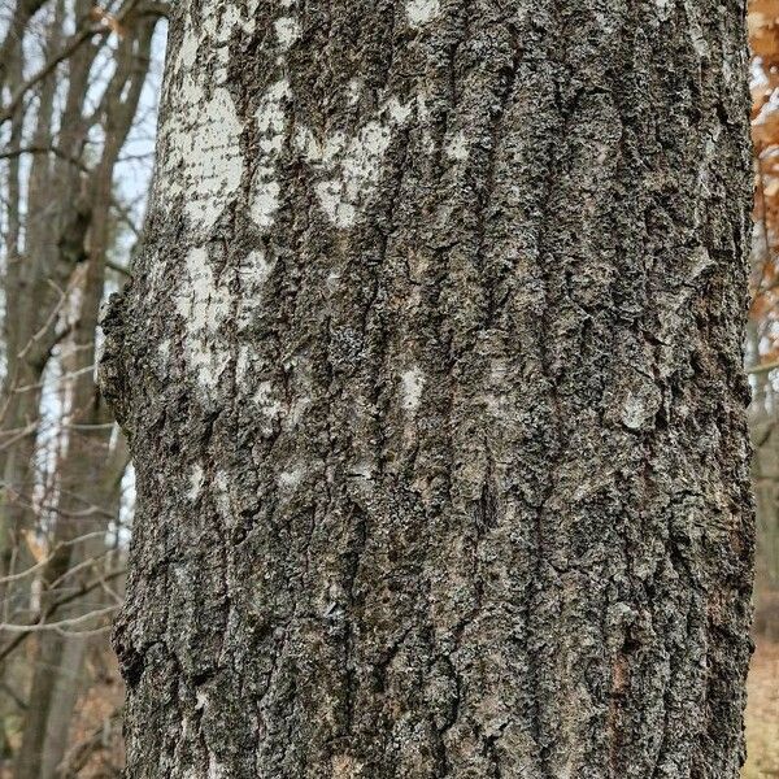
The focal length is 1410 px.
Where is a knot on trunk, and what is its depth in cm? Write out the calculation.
Pixel: (116, 358)
Opposite edges: (114, 292), (127, 436)
Size in the image = sqrt((127 - 114)^2 + (436 - 292)^2) = 145 px
Actual size: about 10.5 cm
Distance from the camera = focal length * actual size / size in the image = 1410 * 10.5 / 145 = 102.1 cm
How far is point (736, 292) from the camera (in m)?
0.971
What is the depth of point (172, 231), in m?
0.985
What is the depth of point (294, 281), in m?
0.935
